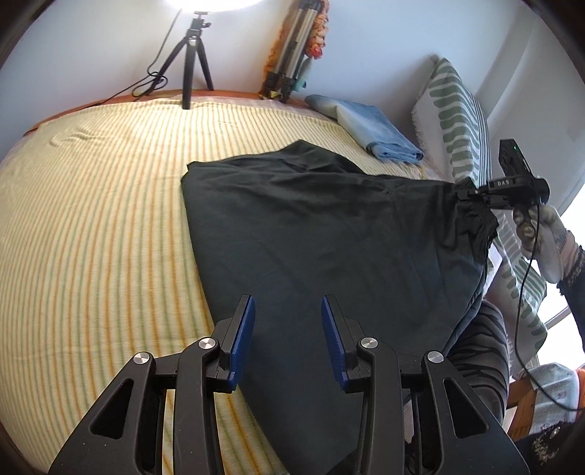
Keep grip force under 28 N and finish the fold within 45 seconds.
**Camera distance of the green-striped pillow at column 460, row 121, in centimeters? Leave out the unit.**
52.8

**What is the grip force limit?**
The grip force must stay under 28 N.

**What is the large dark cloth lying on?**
The large dark cloth is lying on a yellow striped sheet.

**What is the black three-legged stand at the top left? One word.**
Tripod

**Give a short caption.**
Robot gripper handling fabric indoors

